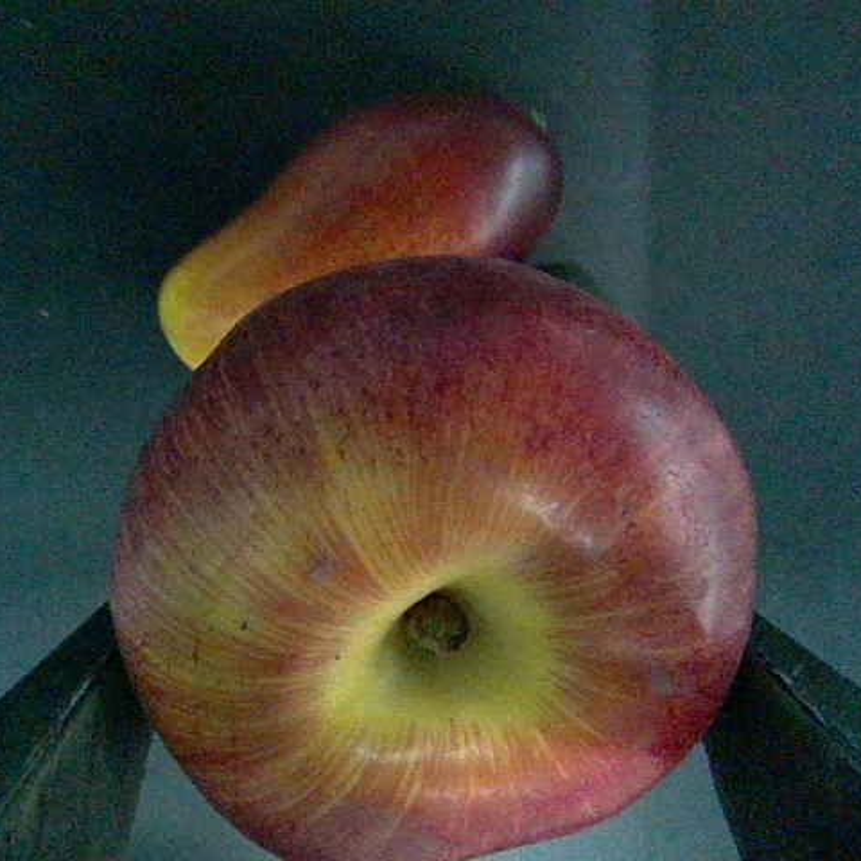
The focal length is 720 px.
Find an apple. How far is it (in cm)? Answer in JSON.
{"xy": [433, 564], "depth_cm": 6.7}
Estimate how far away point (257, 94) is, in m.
0.238
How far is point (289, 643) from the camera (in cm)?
6.7
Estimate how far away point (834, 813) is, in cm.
6.8
